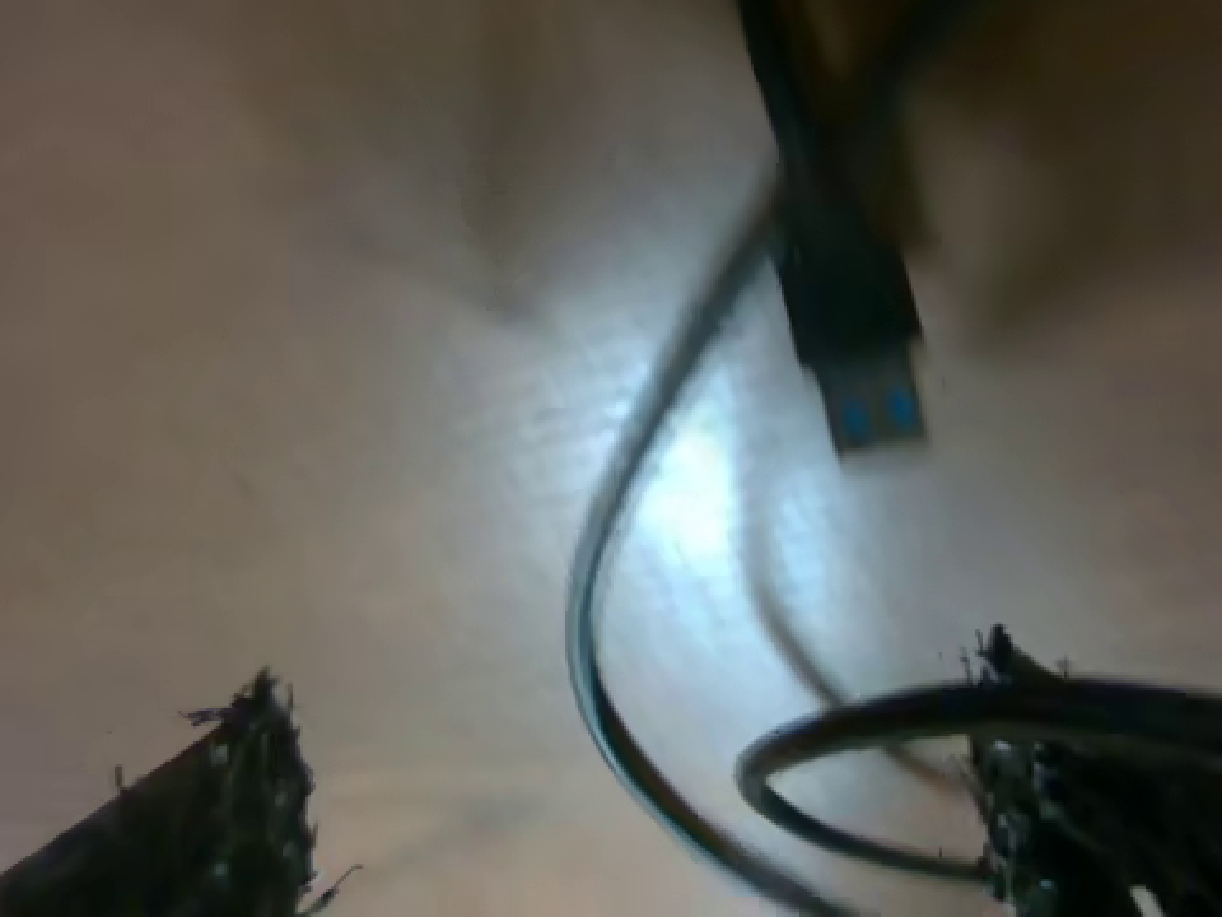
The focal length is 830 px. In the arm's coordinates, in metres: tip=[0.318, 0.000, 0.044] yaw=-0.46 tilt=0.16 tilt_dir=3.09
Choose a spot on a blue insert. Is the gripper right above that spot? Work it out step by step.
Blue insert: pixel (899, 406)
Where the gripper would land: (658, 503)
Gap right in the picture ≈ 0.036 m
Gap up in the picture ≈ 0.024 m
Picture right, in the arm's axes = (cos(yaw), sin(yaw)) = (cos(-0.46), sin(-0.46)) = (0.896, -0.444)
Picture up, in the arm's axes = (-sin(yaw), cos(yaw)) = (0.444, 0.896)
Move = gap right * picture right + gap up * picture up = 0.036 * (0.896, -0.444) + 0.024 * (0.444, 0.896) = (0.043, 0.006) m
Target = tip + move = (0.318, 0.000) + (0.043, 0.006) = (0.361, 0.006) m
Distance to move = sqrt(0.043^2 + 0.006^2) = 0.043 m
Lined up (within 0.02 m)? 0.043 >= 0.02, so no
